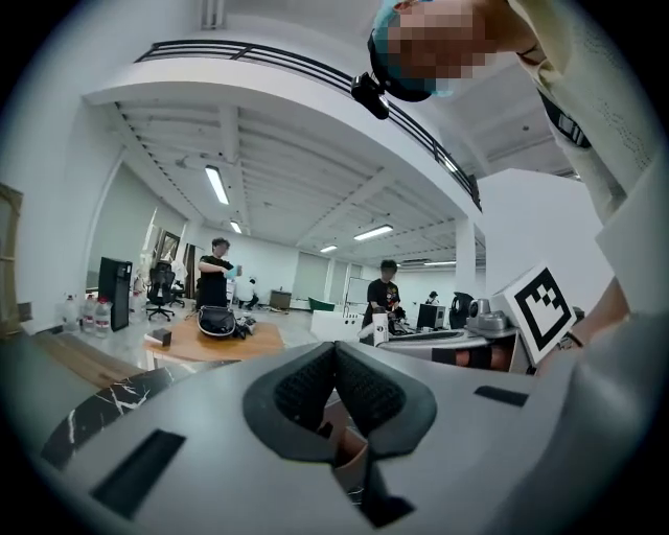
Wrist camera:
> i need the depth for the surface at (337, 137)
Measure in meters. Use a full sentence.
In this image, the depth of the surface at (337, 137) is roughly 1.22m.
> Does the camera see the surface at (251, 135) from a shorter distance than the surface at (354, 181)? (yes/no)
yes
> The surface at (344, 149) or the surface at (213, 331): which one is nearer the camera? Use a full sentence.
Of the surface at (344, 149) and the surface at (213, 331), the shallower in depth is the surface at (213, 331).
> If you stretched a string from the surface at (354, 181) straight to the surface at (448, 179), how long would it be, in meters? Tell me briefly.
Straight-line distance, the surface at (354, 181) to the surface at (448, 179): 1.36m.
